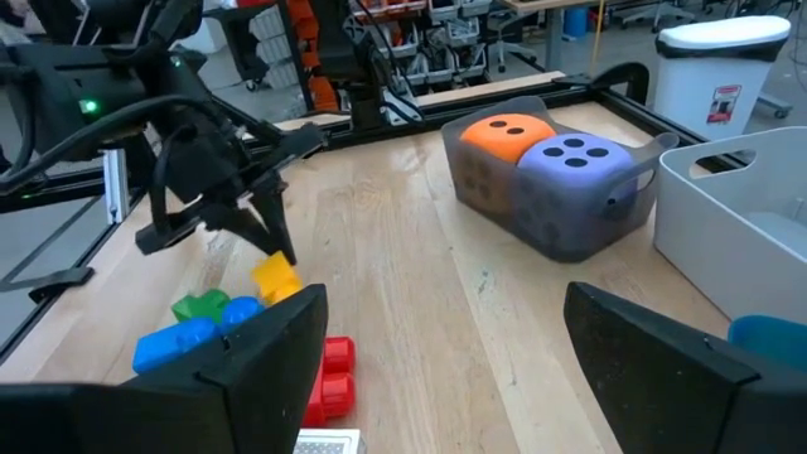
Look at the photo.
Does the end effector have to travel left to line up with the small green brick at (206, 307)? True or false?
True

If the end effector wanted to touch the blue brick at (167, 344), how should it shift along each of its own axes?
Left: 18.8 cm, down: 13.0 cm and forward: 15.5 cm

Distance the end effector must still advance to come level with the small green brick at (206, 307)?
Approx. 19.3 cm

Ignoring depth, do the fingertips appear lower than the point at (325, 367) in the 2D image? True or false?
False

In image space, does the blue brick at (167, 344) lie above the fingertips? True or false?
False

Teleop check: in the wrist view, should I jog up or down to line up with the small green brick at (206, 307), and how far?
Down: 12.0 cm

